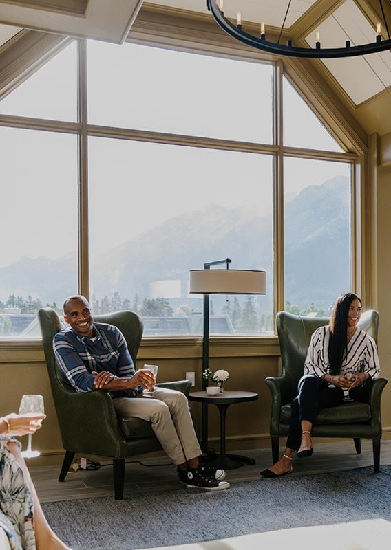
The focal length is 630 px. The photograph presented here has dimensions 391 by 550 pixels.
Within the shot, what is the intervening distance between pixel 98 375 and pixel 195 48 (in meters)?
2.75

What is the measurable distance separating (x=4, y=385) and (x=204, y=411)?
54.0 inches

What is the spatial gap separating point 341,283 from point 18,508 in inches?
151

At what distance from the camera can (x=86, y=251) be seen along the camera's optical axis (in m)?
4.52

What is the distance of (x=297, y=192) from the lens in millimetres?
5223

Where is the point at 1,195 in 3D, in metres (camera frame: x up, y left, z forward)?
(0.55, 1.35, 4.35)

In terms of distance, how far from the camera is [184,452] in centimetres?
370

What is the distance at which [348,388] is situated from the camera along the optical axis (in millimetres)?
4133

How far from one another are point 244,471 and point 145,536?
1303 mm

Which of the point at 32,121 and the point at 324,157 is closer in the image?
the point at 32,121

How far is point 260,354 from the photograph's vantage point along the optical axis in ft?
16.0

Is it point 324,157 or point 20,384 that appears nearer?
point 20,384

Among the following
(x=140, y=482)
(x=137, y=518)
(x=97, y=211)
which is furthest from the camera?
(x=97, y=211)

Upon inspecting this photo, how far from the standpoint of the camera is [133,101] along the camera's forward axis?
4.75 metres

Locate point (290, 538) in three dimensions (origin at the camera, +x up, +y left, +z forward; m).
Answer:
(-1.20, -0.43, 2.86)

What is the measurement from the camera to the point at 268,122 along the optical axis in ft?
16.9

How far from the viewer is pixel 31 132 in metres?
4.45

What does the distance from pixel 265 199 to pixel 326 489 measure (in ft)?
7.80

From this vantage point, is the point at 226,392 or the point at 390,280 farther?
the point at 390,280

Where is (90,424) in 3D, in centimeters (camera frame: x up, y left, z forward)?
(-87, 61, 363)

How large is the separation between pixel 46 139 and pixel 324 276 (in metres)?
2.49

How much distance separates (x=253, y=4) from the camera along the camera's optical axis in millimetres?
4703

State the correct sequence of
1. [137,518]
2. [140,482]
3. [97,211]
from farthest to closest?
1. [97,211]
2. [140,482]
3. [137,518]
